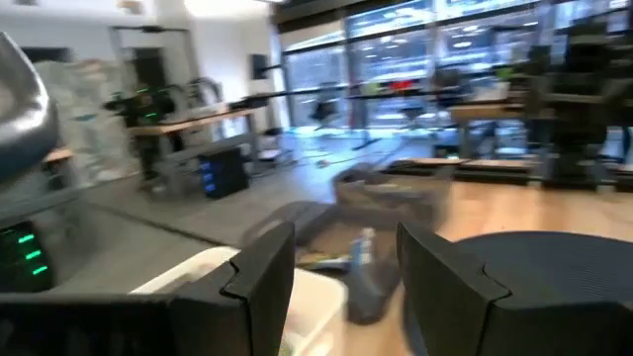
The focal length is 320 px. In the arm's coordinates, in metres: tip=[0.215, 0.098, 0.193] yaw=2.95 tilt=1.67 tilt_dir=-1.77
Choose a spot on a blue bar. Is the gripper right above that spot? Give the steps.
Blue bar: pixel (365, 248)
Spot straight below the gripper: below the image
Offset right in the image ≈ 0.036 m
Offset up in the image ≈ 0.281 m
Image right, in the arm's axes = (cos(yaw), sin(yaw)) = (cos(2.95), sin(2.95)) = (-0.982, 0.190)
Image up, in the arm's axes = (-sin(yaw), cos(yaw)) = (-0.190, -0.982)
Move = offset right × image right + offset up × image up = 0.036 × (-0.982, 0.190) + 0.281 × (-0.190, -0.982) = (-0.089, -0.269) m
New position = tip + move = (0.215, 0.098) + (-0.089, -0.269) = (0.126, -0.171) m
Length of the move = √((-0.089)² + (-0.269)²) = 0.283 m
Lined up (within 0.02 m)? 0.283 ≥ 0.02, so no
